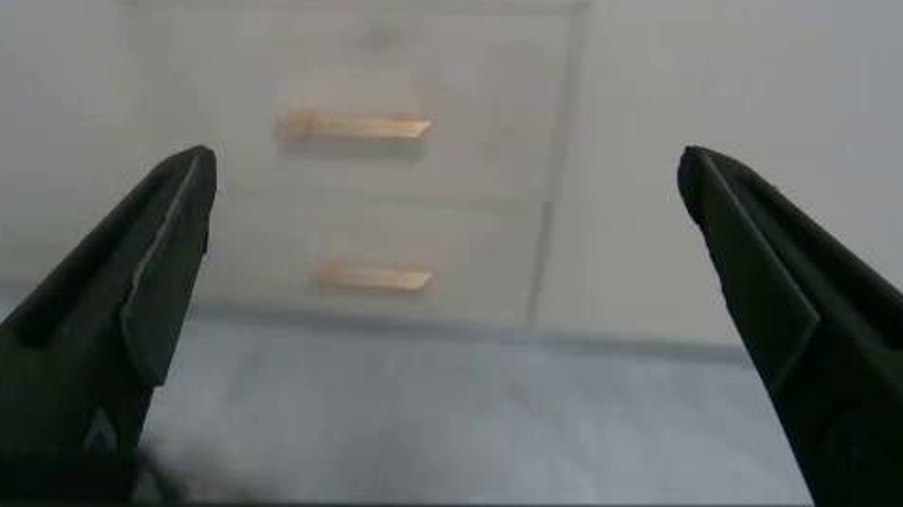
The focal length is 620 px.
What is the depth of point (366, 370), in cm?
81.1
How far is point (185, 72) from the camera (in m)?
0.614
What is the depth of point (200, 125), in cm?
66.2
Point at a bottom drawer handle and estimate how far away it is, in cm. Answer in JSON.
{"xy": [336, 274], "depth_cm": 81.1}
